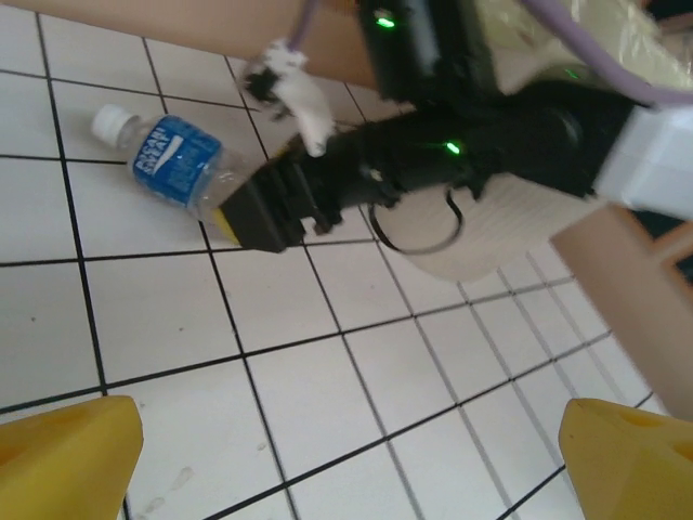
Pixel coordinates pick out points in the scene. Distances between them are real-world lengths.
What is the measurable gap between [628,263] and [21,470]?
0.821 m

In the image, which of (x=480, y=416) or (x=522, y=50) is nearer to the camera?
(x=522, y=50)

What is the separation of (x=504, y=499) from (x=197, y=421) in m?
0.287

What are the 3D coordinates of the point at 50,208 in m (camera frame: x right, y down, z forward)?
(-0.227, -0.042, 0.327)

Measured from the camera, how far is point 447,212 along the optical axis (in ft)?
1.477

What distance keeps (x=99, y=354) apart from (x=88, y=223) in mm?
111

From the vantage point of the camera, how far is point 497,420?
17.37 inches

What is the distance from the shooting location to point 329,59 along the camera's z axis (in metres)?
0.636

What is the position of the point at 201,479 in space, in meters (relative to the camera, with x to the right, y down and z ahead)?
(-0.093, 0.142, 0.279)

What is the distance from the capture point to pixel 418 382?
41.7 centimetres

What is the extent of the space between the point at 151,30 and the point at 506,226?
1.517 feet

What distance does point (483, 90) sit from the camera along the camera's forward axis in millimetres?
243

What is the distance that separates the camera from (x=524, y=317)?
0.570 metres

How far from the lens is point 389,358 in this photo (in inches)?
16.31

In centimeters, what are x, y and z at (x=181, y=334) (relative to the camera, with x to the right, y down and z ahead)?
(-12.4, 5.5, 32.5)

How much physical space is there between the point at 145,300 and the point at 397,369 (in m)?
0.233

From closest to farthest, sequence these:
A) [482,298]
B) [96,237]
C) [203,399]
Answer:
[203,399]
[96,237]
[482,298]

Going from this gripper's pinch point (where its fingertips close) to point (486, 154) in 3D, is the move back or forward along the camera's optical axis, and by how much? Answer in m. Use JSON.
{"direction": "forward", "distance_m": 0.150}

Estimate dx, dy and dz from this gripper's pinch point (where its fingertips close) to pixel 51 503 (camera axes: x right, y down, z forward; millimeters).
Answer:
(-48, 4, -26)

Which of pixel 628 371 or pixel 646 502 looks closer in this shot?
pixel 646 502

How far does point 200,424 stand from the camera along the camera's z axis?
0.297 meters

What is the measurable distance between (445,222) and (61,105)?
38.6cm

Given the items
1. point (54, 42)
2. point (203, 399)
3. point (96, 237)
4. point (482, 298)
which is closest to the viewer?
point (203, 399)

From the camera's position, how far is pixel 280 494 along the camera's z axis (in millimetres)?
298

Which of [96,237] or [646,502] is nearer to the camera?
[646,502]

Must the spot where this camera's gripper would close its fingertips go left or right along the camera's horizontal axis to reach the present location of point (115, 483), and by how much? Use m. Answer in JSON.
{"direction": "left", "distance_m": 0.048}

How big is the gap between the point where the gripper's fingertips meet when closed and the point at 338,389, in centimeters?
28.4
